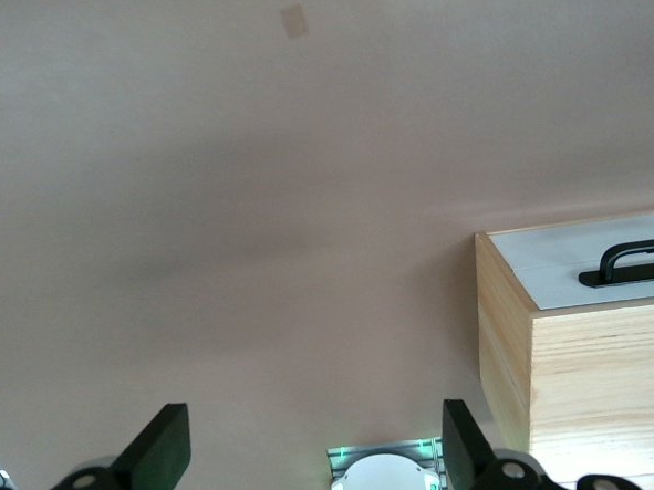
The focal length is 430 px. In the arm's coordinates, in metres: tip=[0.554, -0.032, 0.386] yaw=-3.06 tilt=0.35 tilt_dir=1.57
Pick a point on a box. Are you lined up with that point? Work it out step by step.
Box: at (589, 368)
Going straight down, the gripper lands at: (344, 160)
Offset right in the picture ≈ 0.226 m
Offset up in the picture ≈ -0.143 m
Picture right, in the arm's axes = (cos(yaw), sin(yaw)) = (cos(-3.06), sin(-3.06)) = (-0.997, -0.082)
Picture up, in the arm's axes = (-sin(yaw), cos(yaw)) = (0.082, -0.997)
Move = offset right * picture right + offset up * picture up = 0.226 * (-0.997, -0.082) + (-0.143) * (0.082, -0.997) = (-0.237, 0.124) m
Goal = tip + move = (0.554, -0.032) + (-0.237, 0.124) = (0.317, 0.092) m
Distance to move = sqrt((-0.237)^2 + 0.124^2) = 0.267 m
Lined up (within 0.02 m)? 0.267 >= 0.02, so no
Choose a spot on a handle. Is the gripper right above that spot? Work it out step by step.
Handle: at (605, 275)
Going straight down, the gripper lands at: (344, 160)
Offset right in the picture ≈ 0.249 m
Offset up in the picture ≈ -0.072 m
Picture right, in the arm's axes = (cos(yaw), sin(yaw)) = (cos(-3.06), sin(-3.06)) = (-0.997, -0.082)
Picture up, in the arm's axes = (-sin(yaw), cos(yaw)) = (0.082, -0.997)
Move = offset right * picture right + offset up * picture up = 0.249 * (-0.997, -0.082) + (-0.072) * (0.082, -0.997) = (-0.254, 0.051) m
Goal = tip + move = (0.554, -0.032) + (-0.254, 0.051) = (0.300, 0.019) m
Distance to move = sqrt((-0.254)^2 + 0.051^2) = 0.259 m
Lined up (within 0.02 m)? 0.259 >= 0.02, so no
